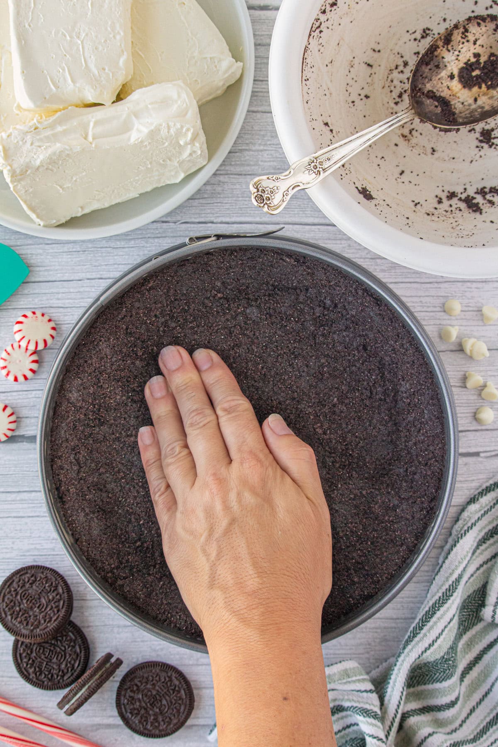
The ornate spoon handle at x=316, y=166 or the oreo cookie at x=155, y=699: which one is nearer the camera? Answer in a sentence.
Pretty sure it's the ornate spoon handle.
Would the oreo cookie at x=155, y=699 go between two walls 7 centimetres apart?
Yes
Is the chocolate cookie crumb crust at x=280, y=370 small enough across to fit a 9 centimetres opening?
No
What's the spatial distance between the ornate spoon handle at x=316, y=166 and the oreo cookie at x=155, y=699? Tell me briefly.
About 33.7 centimetres apart.
